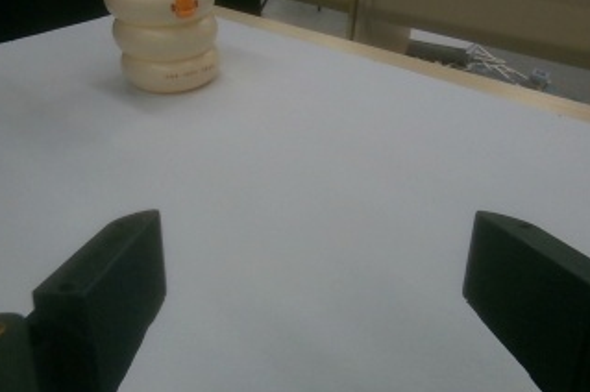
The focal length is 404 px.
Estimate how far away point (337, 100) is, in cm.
39.9
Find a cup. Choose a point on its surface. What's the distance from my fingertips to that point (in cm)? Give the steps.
Where the fingertips would meet: pixel (308, 226), depth ≈ 11.2 cm
Cup: pixel (163, 37), depth ≈ 36.8 cm
Forward = object depth - fingertip depth = 36.8 - 11.2 = 25.6 cm
Right of the fingertips ≈ -11.3 cm
Down from the fingertips ≈ -15.8 cm
Distance = √(forward² + right² + down²) = √(25.6² + (-11.3)² + (-15.8)²) = 32.1 cm
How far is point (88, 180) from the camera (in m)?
0.299
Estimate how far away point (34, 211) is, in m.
0.272
